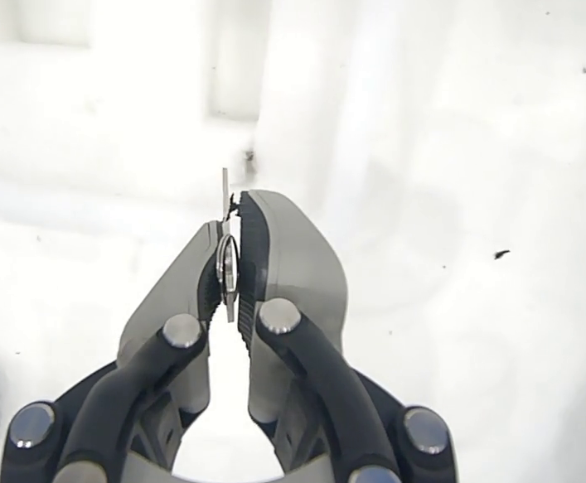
[request] how far away is the spot at pixel column 36, row 54 from the spot at pixel column 320, row 458
Give it in centimeters. Digits only.
[reply] 20.0
[request] How far does the spot at pixel column 72, row 450 lie from the point of view of this shot in centimeters? Digits only.
[reply] 6.1
[request] Tell me the distance from the viewpoint to the spot at pixel column 305, row 240. Give it in centimeters. Digits only.
[reply] 10.8
[request] Please report the distance between the lens and the spot at pixel column 320, row 458. Give it in centimeters. Digits only.
[reply] 6.9
[request] i need the depth for the spot at pixel column 423, row 80
Give it in centimeters. Digits only.
[reply] 18.2
[request] Depth to the spot at pixel column 359, row 194, please. Give it in centimeters. Digits only.
[reply] 20.9
